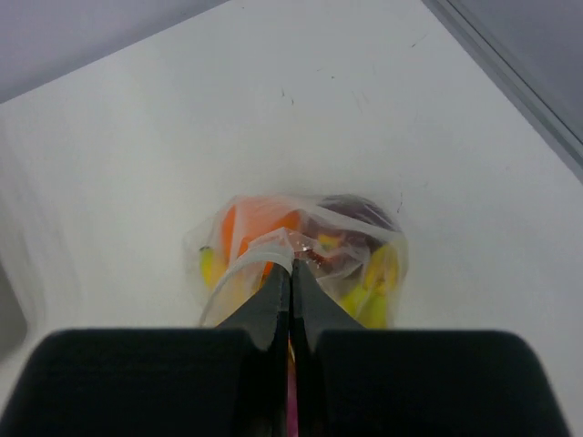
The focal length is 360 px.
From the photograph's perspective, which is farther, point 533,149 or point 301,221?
point 533,149

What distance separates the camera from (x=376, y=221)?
36.8cm

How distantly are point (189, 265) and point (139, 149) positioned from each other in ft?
0.580

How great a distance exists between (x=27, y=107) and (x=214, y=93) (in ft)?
0.931

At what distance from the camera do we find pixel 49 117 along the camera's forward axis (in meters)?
0.498

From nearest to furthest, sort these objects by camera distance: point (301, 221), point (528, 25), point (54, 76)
point (301, 221), point (528, 25), point (54, 76)

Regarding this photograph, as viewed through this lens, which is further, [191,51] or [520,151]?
[191,51]

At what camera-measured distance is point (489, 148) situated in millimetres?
388

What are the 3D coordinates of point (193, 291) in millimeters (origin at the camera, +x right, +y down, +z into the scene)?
(-108, 73, 377)

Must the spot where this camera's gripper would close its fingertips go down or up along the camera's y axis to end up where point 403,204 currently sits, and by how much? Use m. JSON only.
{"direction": "up", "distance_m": 0.038}

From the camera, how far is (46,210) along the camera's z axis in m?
0.442

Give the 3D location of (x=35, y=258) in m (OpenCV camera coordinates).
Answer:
(-0.309, 0.043, 0.420)

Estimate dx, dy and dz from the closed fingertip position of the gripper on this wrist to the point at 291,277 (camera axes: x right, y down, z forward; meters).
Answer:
(0.000, -0.001, -0.028)

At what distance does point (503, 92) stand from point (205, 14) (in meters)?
0.426

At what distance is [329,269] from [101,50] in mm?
503

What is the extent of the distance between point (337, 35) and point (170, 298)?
0.396m

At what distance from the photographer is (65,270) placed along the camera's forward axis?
40.8 cm

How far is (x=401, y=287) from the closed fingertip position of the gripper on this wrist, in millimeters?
230

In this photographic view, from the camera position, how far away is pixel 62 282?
0.403 m

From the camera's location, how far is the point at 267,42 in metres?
0.491

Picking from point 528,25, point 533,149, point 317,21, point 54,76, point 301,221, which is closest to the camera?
point 301,221

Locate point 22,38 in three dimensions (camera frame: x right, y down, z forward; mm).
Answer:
(-367, -247, 475)

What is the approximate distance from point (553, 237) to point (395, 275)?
6.30 inches

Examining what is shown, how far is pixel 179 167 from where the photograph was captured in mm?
437

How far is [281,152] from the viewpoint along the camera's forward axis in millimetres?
424

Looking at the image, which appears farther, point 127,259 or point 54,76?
point 54,76

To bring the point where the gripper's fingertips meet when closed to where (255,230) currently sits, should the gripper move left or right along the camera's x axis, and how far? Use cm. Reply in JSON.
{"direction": "left", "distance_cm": 3.0}
